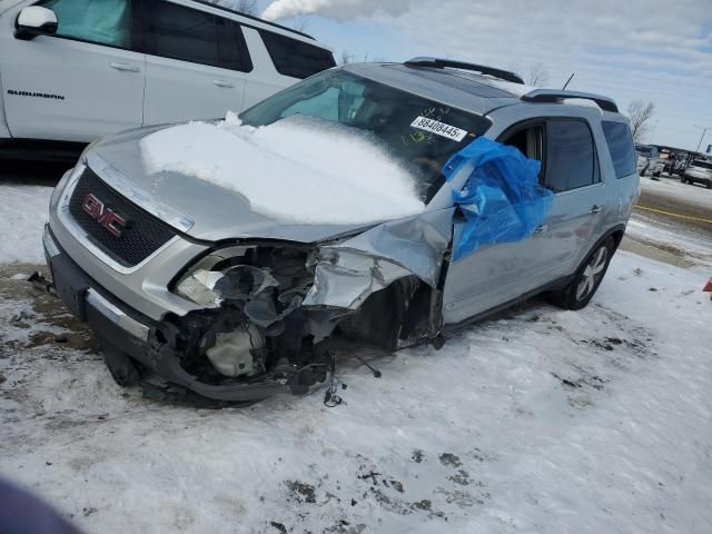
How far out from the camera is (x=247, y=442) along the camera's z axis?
8.58ft

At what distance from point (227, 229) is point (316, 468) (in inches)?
43.3

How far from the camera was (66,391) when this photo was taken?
110 inches

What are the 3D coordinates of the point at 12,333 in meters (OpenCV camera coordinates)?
(-1.82, 0.35, 3.16)

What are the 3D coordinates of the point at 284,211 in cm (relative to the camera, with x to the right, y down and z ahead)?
(-33, -25, 271)

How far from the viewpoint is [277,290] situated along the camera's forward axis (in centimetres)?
269

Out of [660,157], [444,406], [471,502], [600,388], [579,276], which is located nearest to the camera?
[471,502]

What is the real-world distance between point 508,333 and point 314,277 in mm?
2317

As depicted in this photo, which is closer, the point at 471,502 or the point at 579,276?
the point at 471,502

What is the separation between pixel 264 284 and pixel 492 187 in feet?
5.05

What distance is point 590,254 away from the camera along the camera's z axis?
202 inches

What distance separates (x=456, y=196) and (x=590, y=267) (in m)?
2.67

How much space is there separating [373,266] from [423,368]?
1.08m

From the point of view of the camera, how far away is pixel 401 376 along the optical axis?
346cm

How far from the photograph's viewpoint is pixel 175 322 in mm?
2562

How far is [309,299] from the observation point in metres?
2.62

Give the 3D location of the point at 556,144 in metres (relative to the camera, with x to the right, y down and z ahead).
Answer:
(1.43, -0.87, 4.24)

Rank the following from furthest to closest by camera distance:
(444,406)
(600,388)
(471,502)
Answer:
(600,388)
(444,406)
(471,502)

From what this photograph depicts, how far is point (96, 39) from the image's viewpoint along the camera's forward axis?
17.9ft

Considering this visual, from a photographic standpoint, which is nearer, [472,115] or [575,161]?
[472,115]

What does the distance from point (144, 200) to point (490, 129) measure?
2059 mm

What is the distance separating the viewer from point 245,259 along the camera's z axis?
268 cm

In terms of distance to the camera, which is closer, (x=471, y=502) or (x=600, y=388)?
(x=471, y=502)
